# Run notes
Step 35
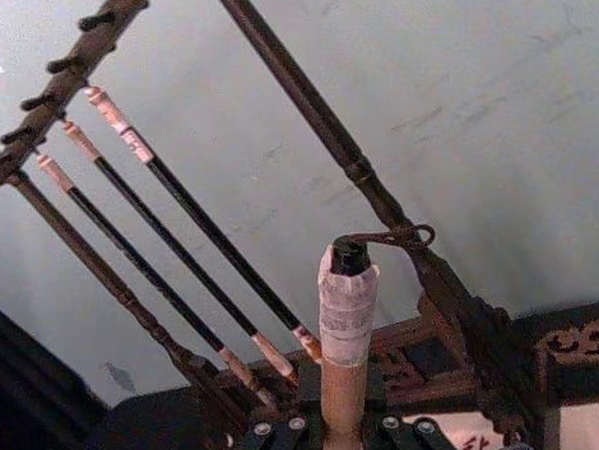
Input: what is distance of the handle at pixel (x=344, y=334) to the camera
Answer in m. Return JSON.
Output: {"estimate_m": 0.131}
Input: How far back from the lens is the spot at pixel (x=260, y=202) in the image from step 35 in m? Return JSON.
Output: {"estimate_m": 0.456}
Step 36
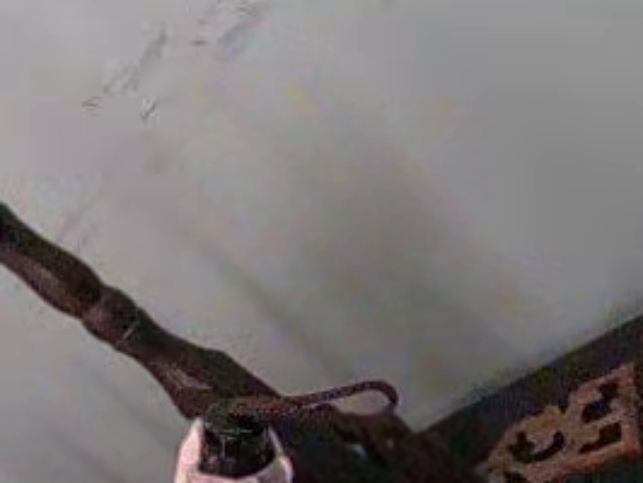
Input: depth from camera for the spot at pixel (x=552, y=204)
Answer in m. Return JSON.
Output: {"estimate_m": 0.326}
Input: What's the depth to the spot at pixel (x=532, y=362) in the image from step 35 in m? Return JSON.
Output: {"estimate_m": 0.309}
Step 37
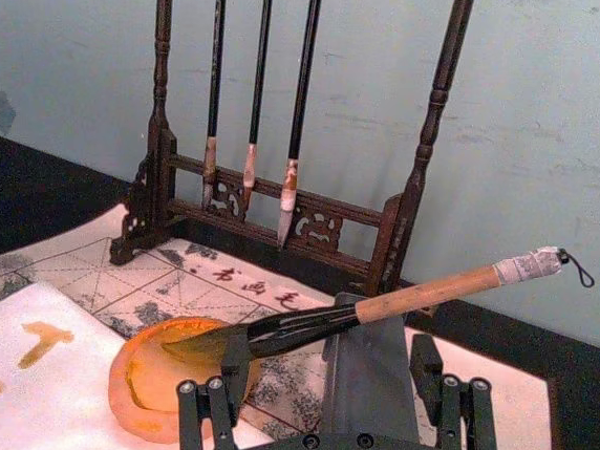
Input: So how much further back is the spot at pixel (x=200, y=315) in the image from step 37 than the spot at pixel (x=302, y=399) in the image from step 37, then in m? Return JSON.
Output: {"estimate_m": 0.074}
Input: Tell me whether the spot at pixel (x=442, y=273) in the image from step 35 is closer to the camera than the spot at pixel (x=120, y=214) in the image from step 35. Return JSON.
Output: {"estimate": true}
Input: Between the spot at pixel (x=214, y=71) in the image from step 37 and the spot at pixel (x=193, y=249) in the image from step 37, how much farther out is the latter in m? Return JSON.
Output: {"estimate_m": 0.111}
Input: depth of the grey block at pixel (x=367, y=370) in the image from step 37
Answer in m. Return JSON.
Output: {"estimate_m": 0.224}
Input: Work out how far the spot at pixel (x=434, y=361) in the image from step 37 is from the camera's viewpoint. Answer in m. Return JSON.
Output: {"estimate_m": 0.147}
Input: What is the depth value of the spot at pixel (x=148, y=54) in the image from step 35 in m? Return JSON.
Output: {"estimate_m": 0.407}
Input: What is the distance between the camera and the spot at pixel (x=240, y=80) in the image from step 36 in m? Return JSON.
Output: {"estimate_m": 0.308}
